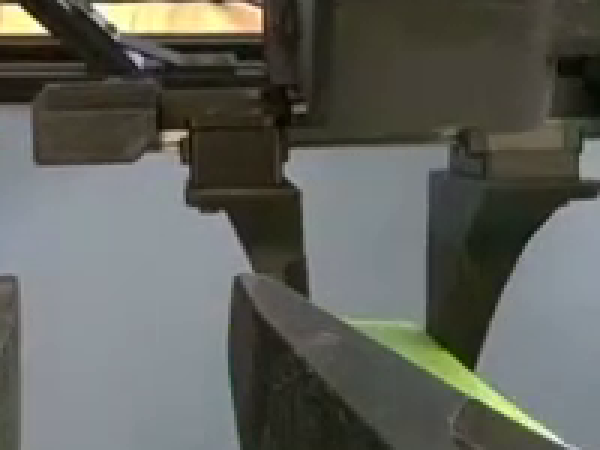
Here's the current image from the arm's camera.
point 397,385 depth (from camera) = 84 millimeters.
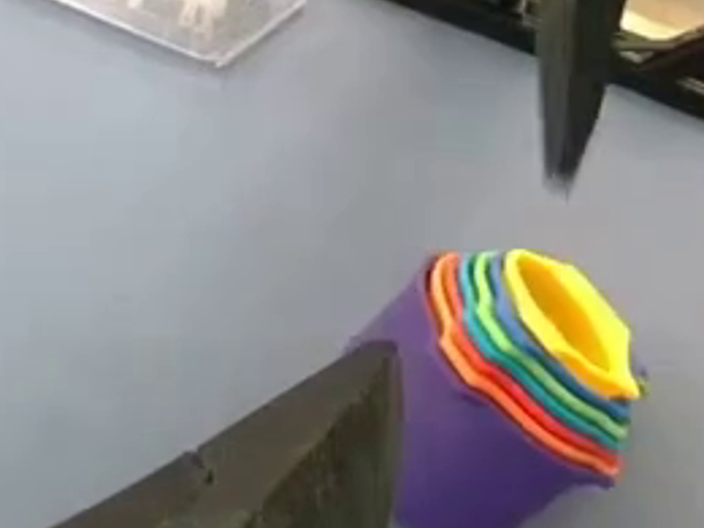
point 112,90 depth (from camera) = 451 millimeters.
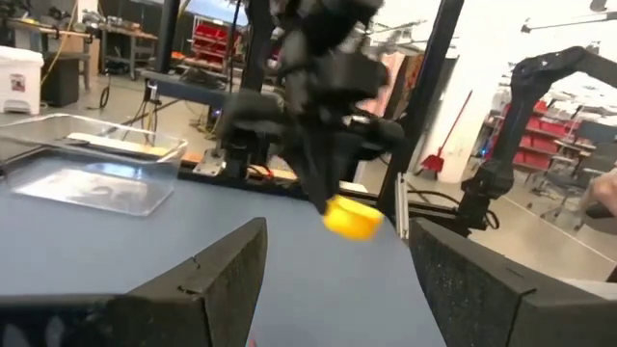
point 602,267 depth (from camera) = 3205 millimeters.
